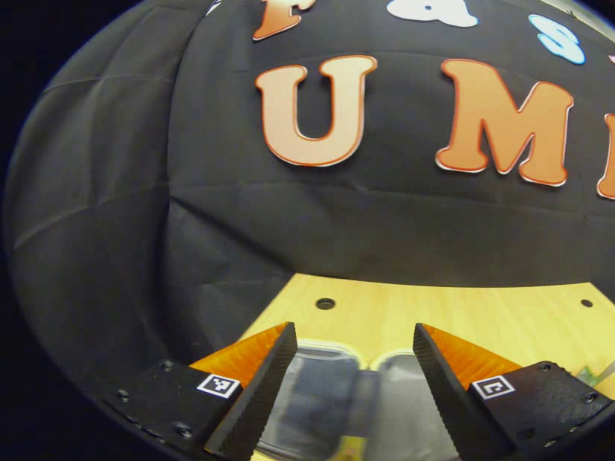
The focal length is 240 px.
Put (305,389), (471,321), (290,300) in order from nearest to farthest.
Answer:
(305,389) < (471,321) < (290,300)

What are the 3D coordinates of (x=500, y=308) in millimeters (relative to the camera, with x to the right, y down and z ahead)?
(521, 258, 468)

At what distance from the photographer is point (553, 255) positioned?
0.40 metres

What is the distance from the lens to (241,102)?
1.704 feet

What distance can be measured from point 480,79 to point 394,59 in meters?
0.19

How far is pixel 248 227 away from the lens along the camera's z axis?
71.3 centimetres

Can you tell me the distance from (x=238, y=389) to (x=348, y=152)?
1.737 ft

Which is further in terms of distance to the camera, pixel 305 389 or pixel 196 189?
pixel 196 189

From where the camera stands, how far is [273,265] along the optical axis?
788mm

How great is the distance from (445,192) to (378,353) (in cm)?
45.2

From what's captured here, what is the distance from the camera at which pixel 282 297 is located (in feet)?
2.23

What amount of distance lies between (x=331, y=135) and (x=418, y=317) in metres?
0.56

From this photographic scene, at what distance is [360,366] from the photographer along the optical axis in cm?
36.7

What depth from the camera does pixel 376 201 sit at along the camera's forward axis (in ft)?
1.85

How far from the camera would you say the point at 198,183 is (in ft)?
2.22

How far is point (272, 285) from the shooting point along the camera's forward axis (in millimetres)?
801

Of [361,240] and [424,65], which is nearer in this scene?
[424,65]

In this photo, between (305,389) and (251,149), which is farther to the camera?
(251,149)

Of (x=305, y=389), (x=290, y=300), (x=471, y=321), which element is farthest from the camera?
(x=290, y=300)

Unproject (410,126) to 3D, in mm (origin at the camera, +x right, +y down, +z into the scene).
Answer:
(211, -255, 428)

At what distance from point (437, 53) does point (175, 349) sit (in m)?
1.27

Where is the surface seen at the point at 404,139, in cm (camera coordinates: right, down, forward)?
(20.4, -22.8, 45.1)

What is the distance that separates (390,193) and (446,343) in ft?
1.61
